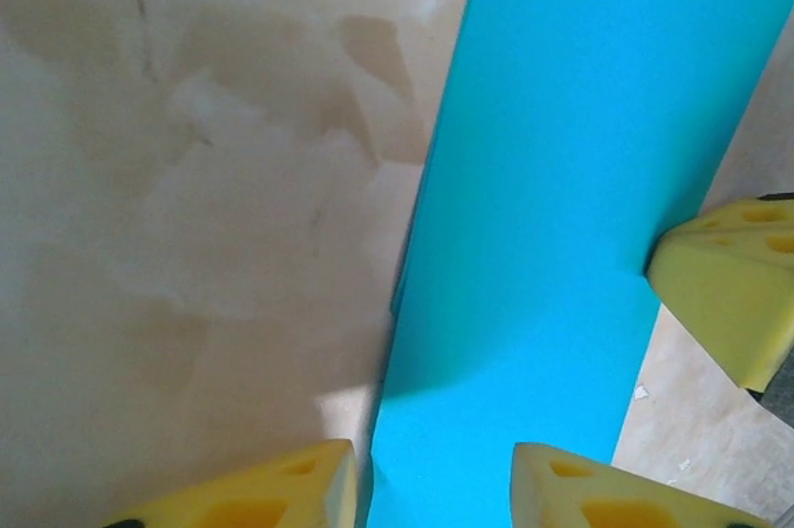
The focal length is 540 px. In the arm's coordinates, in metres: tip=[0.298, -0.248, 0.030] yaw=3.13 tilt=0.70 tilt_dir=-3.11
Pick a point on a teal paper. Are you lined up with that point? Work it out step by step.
Teal paper: at (609, 58)
Where the gripper would land if it went straight down: (386, 425)
Gap right in the image ≈ 0.054 m
Gap up in the image ≈ 0.065 m
Image right, in the arm's axes = (cos(yaw), sin(yaw)) = (cos(3.13), sin(3.13)) = (-1.000, 0.012)
Image up, in the arm's axes = (-sin(yaw), cos(yaw)) = (-0.012, -1.000)
Move = gap right × image right + gap up × image up = 0.054 × (-1.000, 0.012) + 0.065 × (-0.012, -1.000) = (-0.055, -0.064) m
New position = tip + move = (0.298, -0.248) + (-0.055, -0.064) = (0.243, -0.312) m
Distance to move = √((-0.055)² + (-0.064)²) = 0.084 m
Lined up (within 0.02 m)? 0.084 ≥ 0.02, so no
